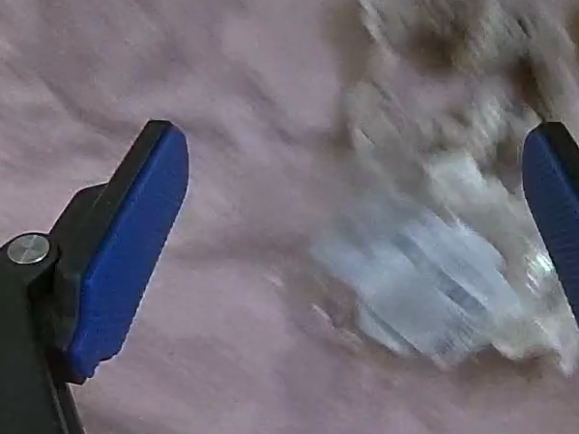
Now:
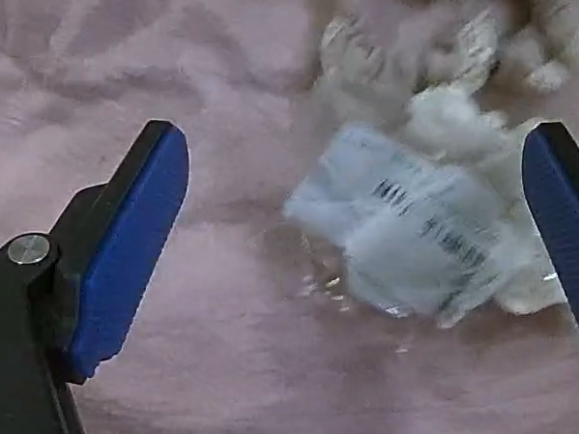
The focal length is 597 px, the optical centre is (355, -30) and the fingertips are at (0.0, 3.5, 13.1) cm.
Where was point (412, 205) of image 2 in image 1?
[422, 255]
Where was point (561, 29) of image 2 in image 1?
[561, 108]
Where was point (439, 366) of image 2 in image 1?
[432, 402]
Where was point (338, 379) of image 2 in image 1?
[342, 408]
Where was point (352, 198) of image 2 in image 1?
[369, 246]
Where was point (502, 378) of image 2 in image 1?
[485, 417]
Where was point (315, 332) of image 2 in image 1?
[325, 365]
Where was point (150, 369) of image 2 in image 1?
[170, 387]
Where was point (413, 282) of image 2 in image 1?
[417, 325]
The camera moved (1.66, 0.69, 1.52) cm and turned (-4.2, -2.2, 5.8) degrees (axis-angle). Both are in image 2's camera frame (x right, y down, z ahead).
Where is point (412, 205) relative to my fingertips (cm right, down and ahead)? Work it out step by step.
Same point in image 1: (422, 255)
Lens distortion: too large to triangulate
Depth ≈ 12.0 cm
Right of the camera ≈ 1.2 cm
Down from the camera ≈ 5.0 cm
From the fingertips = (right, down, depth) - fingertips = (1.2, 5.0, 12.0) - (0.0, 3.5, 13.1) = (1.2, 1.5, -1.1) cm
Between the fingers? maybe
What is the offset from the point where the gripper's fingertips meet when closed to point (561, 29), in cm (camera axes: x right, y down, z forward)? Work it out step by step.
Same point in image 1: (561, 108)
Lens distortion: too large to triangulate
Depth ≈ 15.2 cm
Right of the camera ≈ 5.5 cm
Down from the camera ≈ 1.6 cm
From the fingertips = (right, down, depth) - fingertips = (5.5, 1.6, 15.2) - (0.0, 3.5, 13.1) = (5.5, -1.9, 2.1) cm
Between the fingers? no
